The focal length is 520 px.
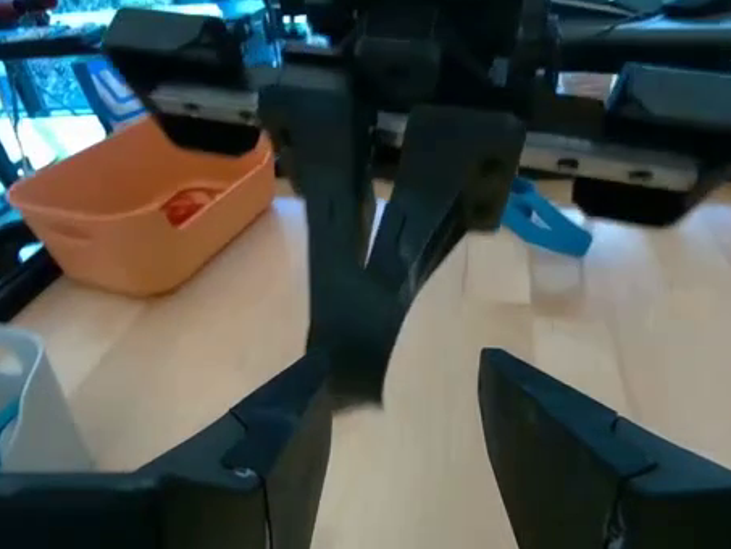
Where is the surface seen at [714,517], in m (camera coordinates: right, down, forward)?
(0.031, 0.021, 0.045)

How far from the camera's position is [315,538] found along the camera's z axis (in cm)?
23.3

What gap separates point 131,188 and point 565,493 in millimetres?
503

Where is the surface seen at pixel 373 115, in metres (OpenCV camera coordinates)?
(0.002, -0.048, 0.157)

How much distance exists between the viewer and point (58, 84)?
3.33 metres

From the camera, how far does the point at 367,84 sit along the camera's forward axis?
15.1 cm

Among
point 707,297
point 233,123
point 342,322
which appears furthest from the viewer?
point 707,297

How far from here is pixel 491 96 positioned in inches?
5.75

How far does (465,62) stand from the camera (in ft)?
0.47

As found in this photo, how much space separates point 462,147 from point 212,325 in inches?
10.63

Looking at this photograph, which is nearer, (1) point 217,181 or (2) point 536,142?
(2) point 536,142

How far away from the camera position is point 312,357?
10.0 cm

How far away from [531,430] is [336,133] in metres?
0.09

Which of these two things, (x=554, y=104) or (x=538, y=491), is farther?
(x=554, y=104)

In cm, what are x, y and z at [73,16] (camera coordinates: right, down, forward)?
(-114.3, -100.7, 202.7)

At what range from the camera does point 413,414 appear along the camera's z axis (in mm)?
284

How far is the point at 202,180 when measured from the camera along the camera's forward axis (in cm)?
53.8

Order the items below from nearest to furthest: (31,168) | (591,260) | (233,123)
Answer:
(233,123), (591,260), (31,168)

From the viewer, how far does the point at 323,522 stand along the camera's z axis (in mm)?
239

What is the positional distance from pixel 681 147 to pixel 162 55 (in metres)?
0.15

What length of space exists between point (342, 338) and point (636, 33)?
679mm

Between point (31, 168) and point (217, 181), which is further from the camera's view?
point (31, 168)

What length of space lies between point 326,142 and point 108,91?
343.6 centimetres
